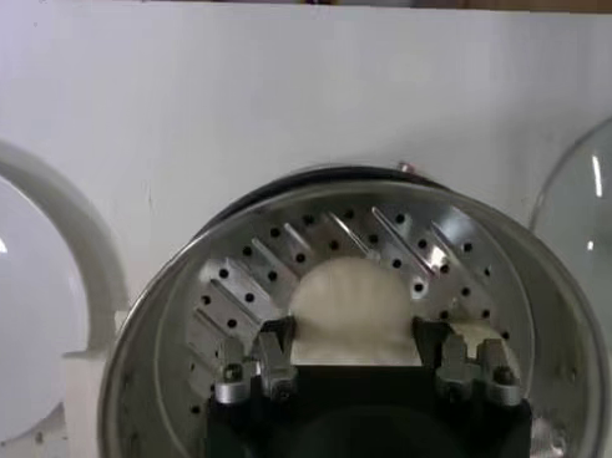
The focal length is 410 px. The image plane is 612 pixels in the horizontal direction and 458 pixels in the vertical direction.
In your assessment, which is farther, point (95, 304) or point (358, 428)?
point (95, 304)

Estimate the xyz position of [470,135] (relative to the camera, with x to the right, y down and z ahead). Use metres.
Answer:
(0.169, -0.096, 0.407)

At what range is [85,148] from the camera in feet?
1.331

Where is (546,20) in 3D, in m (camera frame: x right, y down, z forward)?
(0.239, -0.207, 0.387)

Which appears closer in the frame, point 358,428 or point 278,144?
point 358,428

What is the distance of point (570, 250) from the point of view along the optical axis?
429 mm

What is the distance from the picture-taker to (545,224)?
424 millimetres

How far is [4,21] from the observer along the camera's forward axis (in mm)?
383

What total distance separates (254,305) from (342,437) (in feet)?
0.565

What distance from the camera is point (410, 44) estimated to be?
391 mm

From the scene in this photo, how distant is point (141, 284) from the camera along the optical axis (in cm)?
43.5

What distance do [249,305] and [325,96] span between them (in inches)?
8.72

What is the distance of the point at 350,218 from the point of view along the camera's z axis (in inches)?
11.02

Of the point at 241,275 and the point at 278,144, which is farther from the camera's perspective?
the point at 278,144

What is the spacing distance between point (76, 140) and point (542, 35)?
46.7 cm

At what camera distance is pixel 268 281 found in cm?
28.6

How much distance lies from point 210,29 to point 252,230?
221mm

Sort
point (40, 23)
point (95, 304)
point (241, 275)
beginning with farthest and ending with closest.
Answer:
point (95, 304)
point (40, 23)
point (241, 275)

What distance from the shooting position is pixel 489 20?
0.387 meters

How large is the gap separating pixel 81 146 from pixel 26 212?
0.262 feet

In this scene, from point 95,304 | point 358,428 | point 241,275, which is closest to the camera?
point 358,428

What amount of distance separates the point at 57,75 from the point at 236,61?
6.45 inches

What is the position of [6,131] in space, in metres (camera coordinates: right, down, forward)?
(-0.280, -0.092, 0.402)
